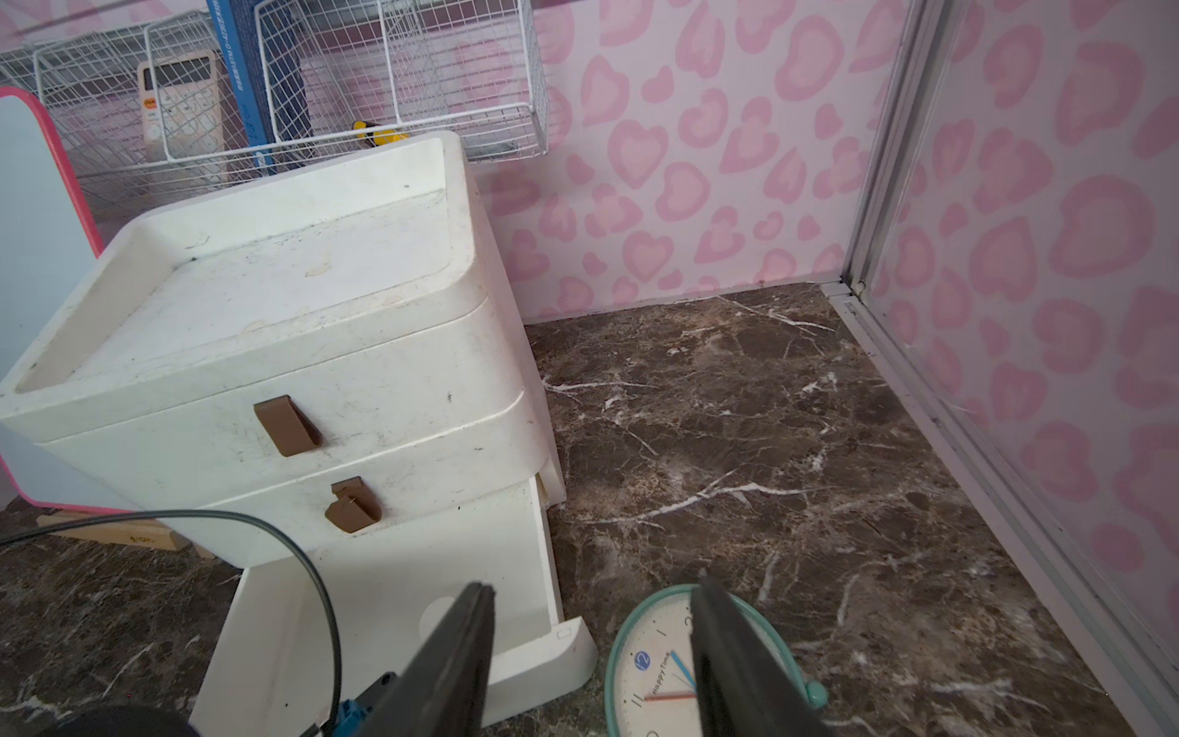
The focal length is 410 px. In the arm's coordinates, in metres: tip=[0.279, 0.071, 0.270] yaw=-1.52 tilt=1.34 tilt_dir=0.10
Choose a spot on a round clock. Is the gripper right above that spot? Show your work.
Round clock: pixel (648, 669)
Where the gripper would land: below the image
Gap right in the image ≈ 0.001 m
Gap up in the image ≈ 0.051 m
Image right, in the arm's axes = (cos(yaw), sin(yaw)) = (cos(-1.52), sin(-1.52)) = (0.051, -0.999)
Image up, in the arm's axes = (-sin(yaw), cos(yaw)) = (0.999, 0.051)
Move = gap right · image right + gap up · image up = 0.001 · (0.051, -0.999) + 0.051 · (0.999, 0.051) = (0.051, 0.002) m
Goal = tip + move = (0.279, 0.071) + (0.051, 0.002) = (0.330, 0.073) m
Distance to move = √(0.051² + 0.002²) = 0.051 m
Lined up (within 0.02 m)? 0.051 ≥ 0.02, so no
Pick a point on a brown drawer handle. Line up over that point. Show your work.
Brown drawer handle: pixel (288, 425)
Where the gripper would land: below the image
Gap right in the image ≈ -0.184 m
Gap up in the image ≈ 0.122 m
Image right, in the arm's axes = (cos(yaw), sin(yaw)) = (cos(-1.52), sin(-1.52)) = (0.051, -0.999)
Image up, in the arm's axes = (-sin(yaw), cos(yaw)) = (0.999, 0.051)
Move = gap right · image right + gap up · image up = -0.184 · (0.051, -0.999) + 0.122 · (0.999, 0.051) = (0.112, 0.190) m
Goal = tip + move = (0.279, 0.071) + (0.112, 0.190) = (0.391, 0.261) m
Distance to move = √(0.112² + 0.190²) = 0.221 m
Lined up before moving (within 0.02 m)? 0.221 ≥ 0.02, so no
